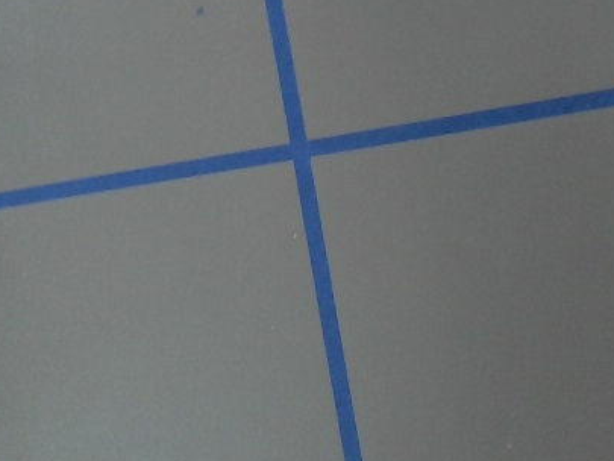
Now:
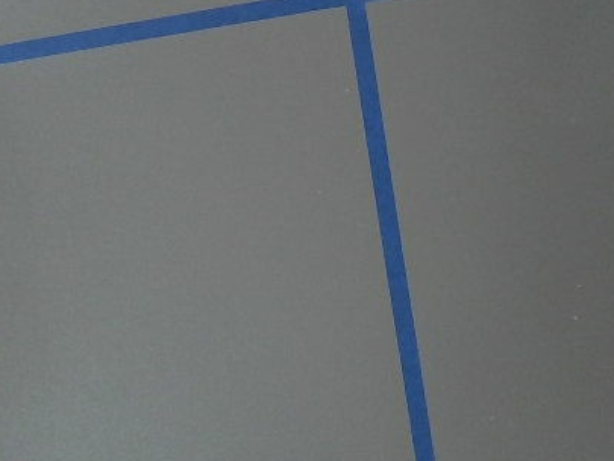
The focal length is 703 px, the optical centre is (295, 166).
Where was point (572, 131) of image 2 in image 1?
[496, 271]
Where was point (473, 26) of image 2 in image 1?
[406, 178]
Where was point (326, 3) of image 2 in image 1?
[276, 158]
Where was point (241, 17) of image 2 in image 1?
[201, 170]
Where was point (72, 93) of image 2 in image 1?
[52, 237]
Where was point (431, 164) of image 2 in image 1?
[371, 301]
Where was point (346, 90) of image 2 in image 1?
[294, 234]
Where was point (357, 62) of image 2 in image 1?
[303, 210]
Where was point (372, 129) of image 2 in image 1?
[317, 270]
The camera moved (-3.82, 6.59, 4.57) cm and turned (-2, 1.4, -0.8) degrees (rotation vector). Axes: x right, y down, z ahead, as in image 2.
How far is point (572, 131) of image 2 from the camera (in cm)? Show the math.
Same point in image 1: (496, 271)
Lens distortion: small
With the camera's turn undone = (496, 271) rotated by (2, -1.4, 0.8) degrees = (475, 248)
Disparity in y = 248 - 131 = 117 px
Pixels from centre = 248 - 166 = 82 px
Depth = (focal length * move down - pixels from centre * move ahead) / disparity = (703 * 6.59 - 82 * 4.57) / 117 = (4632.77 - 374.74) / 117 = 4258.03 / 117 = 36.4 cm
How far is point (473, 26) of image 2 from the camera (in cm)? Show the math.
Same point in image 1: (406, 178)
Lens distortion: small
With the camera's turn undone = (406, 178) rotated by (2, -1.4, 0.8) degrees = (388, 155)
Disparity in y = 155 - 26 = 129 px
Pixels from centre = 155 - 166 = -11 px
Depth = (focal length * move down - pixels from centre * move ahead) / disparity = (703 * 6.59 - (-11) * 4.57) / 129 = (4632.77 - (-50.27)) / 129 = 4683.04 / 129 = 36.3 cm
